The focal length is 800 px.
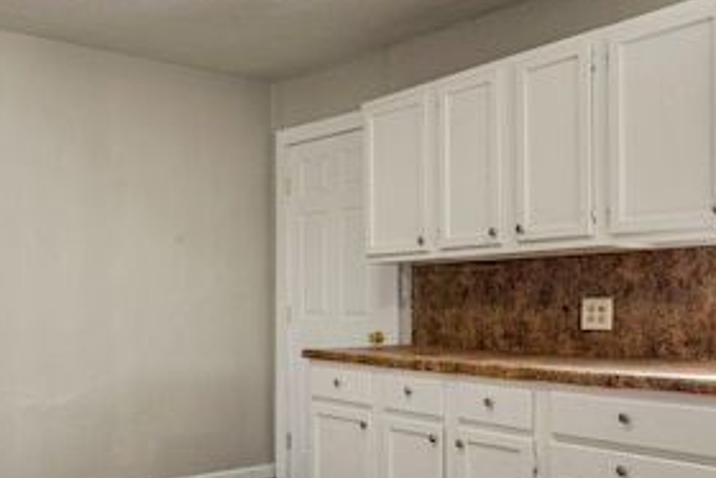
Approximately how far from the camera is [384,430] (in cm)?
321

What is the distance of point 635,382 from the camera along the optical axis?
243 centimetres

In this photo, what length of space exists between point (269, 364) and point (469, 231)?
205 cm

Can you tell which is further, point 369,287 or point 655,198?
point 369,287

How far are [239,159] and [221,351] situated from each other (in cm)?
118

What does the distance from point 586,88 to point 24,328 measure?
2852mm

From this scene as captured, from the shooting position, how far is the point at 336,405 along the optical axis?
11.3 ft

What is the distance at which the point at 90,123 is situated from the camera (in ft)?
14.0

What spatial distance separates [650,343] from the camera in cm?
315

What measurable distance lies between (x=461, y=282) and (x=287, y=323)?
1389 mm

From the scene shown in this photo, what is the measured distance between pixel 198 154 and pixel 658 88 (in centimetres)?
271

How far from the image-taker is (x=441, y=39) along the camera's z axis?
163 inches

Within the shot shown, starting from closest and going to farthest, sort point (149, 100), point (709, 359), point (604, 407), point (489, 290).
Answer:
1. point (604, 407)
2. point (709, 359)
3. point (489, 290)
4. point (149, 100)

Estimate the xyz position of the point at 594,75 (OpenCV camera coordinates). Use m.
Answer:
(0.81, -0.56, 2.97)

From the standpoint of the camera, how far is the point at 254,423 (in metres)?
4.83

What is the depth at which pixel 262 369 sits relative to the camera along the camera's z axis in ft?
16.1

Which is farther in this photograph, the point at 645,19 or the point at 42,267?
the point at 42,267

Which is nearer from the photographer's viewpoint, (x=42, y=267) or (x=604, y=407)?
(x=604, y=407)

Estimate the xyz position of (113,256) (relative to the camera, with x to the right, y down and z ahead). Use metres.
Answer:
(-1.35, 0.10, 4.30)

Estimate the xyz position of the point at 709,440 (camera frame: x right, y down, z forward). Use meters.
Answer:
(0.96, 0.56, 2.29)

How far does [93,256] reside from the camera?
4212 mm

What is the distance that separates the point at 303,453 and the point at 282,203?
152cm

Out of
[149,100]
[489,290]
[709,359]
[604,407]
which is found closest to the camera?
[604,407]
